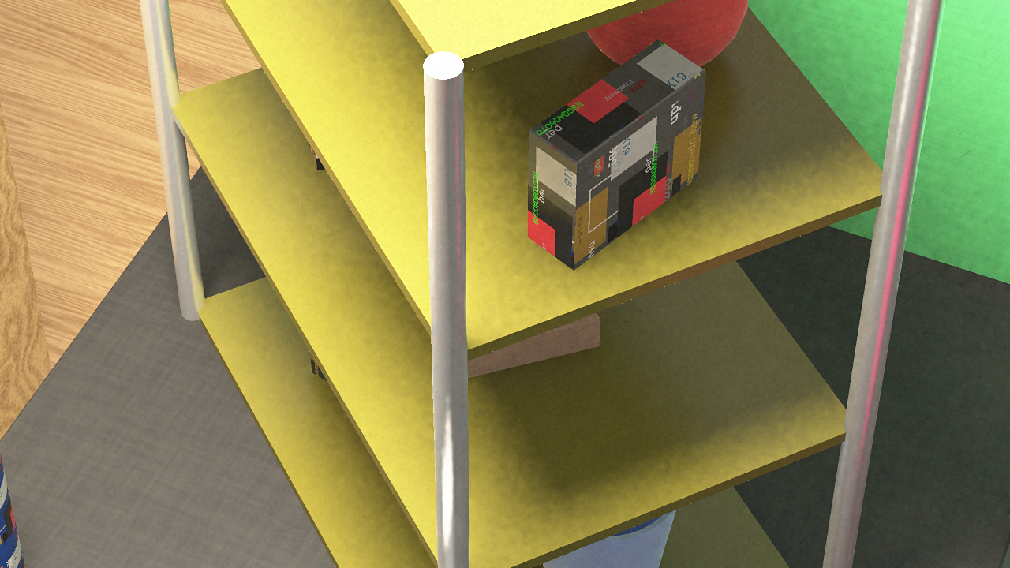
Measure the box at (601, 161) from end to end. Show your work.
Physical size ≈ 10.0 cm
Edges: (528, 217), (704, 85)
Size in the image = √((704 − 528)² + (217 − 85)²) = 220 px
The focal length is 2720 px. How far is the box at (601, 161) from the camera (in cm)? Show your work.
Distance = focal length × physical size / size in the image = 2720 × 10.0 / 220 = 123.6 cm
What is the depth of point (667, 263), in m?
1.245
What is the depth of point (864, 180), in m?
1.280
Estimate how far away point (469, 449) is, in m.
1.399
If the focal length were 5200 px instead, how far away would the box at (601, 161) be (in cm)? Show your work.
Distance = focal length × physical size / size in the image = 5200 × 10.0 / 220 = 236.4 cm
